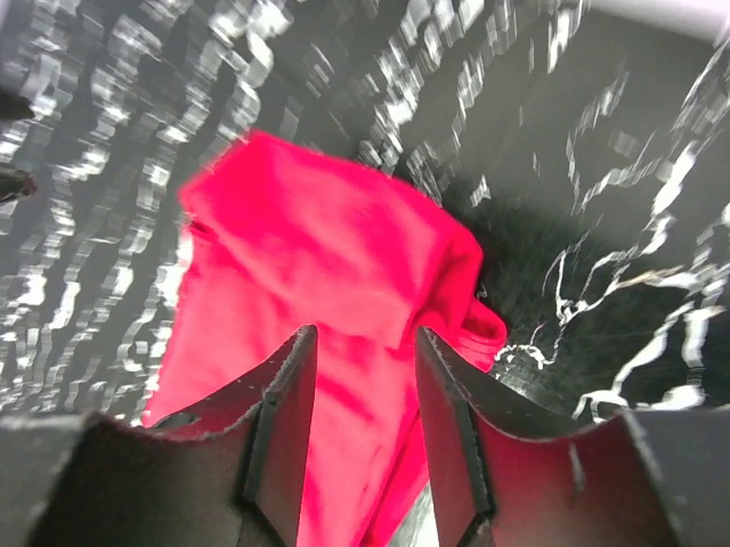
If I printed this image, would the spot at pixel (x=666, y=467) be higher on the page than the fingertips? No.
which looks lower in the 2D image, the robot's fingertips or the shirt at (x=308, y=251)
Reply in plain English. The robot's fingertips are lower in the 2D image.
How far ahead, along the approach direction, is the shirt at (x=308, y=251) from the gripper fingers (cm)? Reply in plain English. About 11.0 cm along the axis.
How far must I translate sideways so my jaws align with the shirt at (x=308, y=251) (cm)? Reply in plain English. Just about 3.5 cm to the left.
